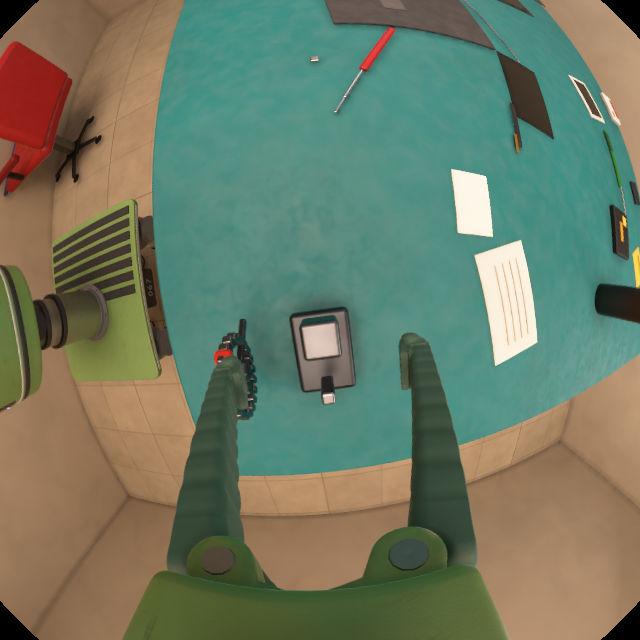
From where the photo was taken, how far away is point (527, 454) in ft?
4.41

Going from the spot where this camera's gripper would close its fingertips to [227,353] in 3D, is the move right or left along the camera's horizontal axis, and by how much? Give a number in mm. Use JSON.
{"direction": "left", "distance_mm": 103}

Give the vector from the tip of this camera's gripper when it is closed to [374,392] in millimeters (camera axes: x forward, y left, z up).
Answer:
(197, -93, -84)

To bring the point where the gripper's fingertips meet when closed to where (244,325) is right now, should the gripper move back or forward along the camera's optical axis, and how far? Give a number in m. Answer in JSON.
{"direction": "forward", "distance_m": 0.124}

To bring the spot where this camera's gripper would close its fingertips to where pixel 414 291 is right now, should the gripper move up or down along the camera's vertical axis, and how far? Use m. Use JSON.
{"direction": "up", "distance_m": 0.088}

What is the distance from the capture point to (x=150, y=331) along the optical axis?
0.66 meters

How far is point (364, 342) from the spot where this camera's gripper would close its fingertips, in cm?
19.5

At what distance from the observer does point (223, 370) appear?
204mm

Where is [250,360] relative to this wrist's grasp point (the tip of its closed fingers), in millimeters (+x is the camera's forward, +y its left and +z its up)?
(127, 101, -16)

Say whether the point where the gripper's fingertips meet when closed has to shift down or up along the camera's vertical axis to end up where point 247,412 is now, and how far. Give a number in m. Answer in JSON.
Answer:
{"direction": "down", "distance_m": 0.075}

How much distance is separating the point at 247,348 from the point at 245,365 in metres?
0.04

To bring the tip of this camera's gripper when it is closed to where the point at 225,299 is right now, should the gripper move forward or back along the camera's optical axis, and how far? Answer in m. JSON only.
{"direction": "forward", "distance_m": 0.170}

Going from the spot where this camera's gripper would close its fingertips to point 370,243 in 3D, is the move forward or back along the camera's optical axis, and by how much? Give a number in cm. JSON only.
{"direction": "forward", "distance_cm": 15.5}

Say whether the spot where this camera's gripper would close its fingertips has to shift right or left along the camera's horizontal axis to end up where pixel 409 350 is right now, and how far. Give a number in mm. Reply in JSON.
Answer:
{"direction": "right", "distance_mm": 68}

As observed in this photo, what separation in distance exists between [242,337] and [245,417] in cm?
10.6

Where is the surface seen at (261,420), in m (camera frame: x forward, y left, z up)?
(0.437, 0.107, -0.184)

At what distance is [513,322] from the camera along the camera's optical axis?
401 mm

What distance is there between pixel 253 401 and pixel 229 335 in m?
0.11

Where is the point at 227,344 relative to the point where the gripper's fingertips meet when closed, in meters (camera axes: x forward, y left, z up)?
(0.048, 0.106, 0.014)

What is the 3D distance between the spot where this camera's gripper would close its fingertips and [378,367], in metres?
0.22
